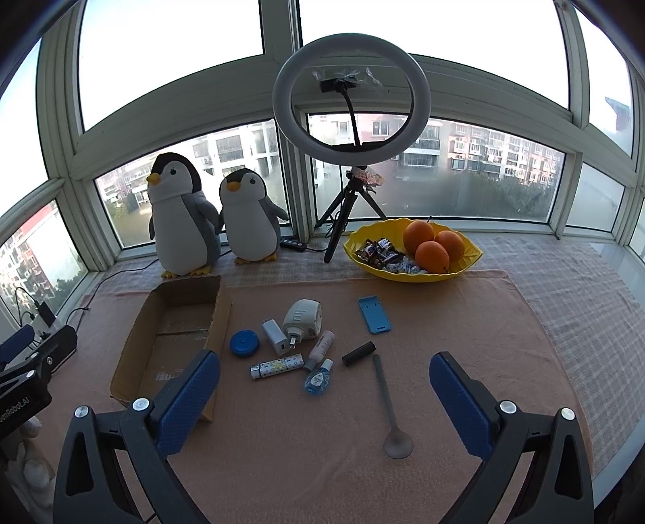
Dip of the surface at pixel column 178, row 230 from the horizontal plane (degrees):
79
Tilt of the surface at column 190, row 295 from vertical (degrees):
9
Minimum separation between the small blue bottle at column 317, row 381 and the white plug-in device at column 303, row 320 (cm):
4.5
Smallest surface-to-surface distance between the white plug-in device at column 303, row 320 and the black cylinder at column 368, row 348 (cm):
5.4
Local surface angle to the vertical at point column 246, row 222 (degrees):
10
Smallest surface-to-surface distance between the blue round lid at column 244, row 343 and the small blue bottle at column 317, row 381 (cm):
10.1
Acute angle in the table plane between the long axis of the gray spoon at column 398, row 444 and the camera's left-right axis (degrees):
80
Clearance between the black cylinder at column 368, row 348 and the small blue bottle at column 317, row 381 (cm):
1.5
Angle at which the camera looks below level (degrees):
36
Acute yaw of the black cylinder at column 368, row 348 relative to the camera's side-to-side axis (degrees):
28
